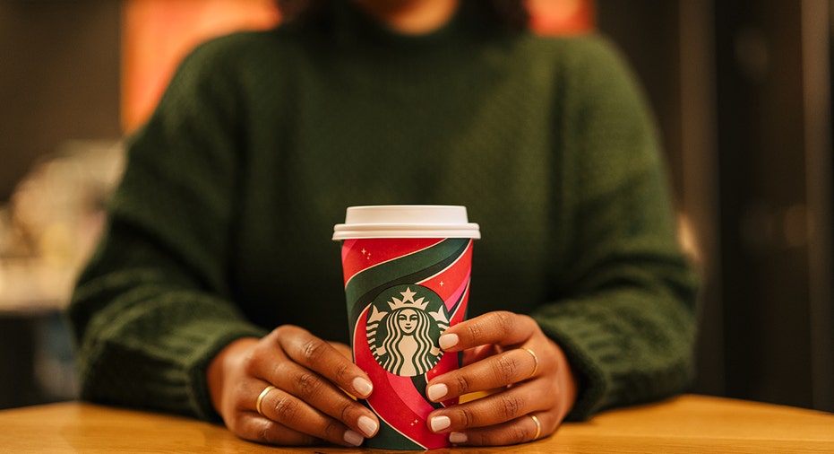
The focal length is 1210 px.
**Would the mermaid logo seen at (407, 329) make it through a 8 cm-wide passage?**
Yes.

**Need to know how long the white plastic lid seen at (407, 222) is before moving on. I need it in centimeters.**
Tip to tip, the white plastic lid seen at (407, 222) measures about 9.1 cm.

**the depth at the white plastic lid seen at (407, 222)? I need it in centimeters.**
The depth of the white plastic lid seen at (407, 222) is 76.4 cm.

**How far does the mermaid logo seen at (407, 329) lie from the point of view of this shot? I need it in centimeters.**
In camera coordinates, the mermaid logo seen at (407, 329) has a depth of 75.8 cm.

